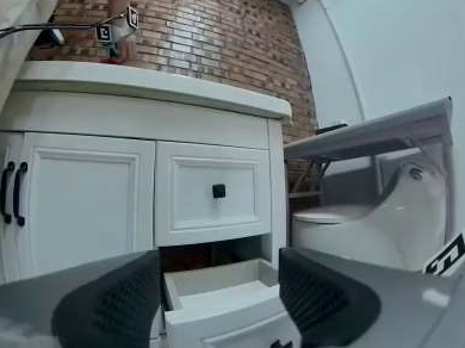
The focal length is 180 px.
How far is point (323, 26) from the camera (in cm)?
112.2
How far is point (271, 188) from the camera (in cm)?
45.5
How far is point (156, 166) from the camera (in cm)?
36.3
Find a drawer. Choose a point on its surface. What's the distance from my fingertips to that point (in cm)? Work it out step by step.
Where the fingertips would meet: pixel (226, 239), depth: about 11.0 cm
Drawer: pixel (210, 192), depth: about 39.9 cm
Ahead = object depth - fingertip depth = 39.9 - 11.0 = 28.9 cm
Right of the fingertips: about -1.7 cm
Down from the fingertips: about 2.8 cm
Total distance = sqrt(ahead^2 + right^2 + down^2) = sqrt(28.9^2 + (-1.7)^2 + 2.8^2) = 29.1 cm
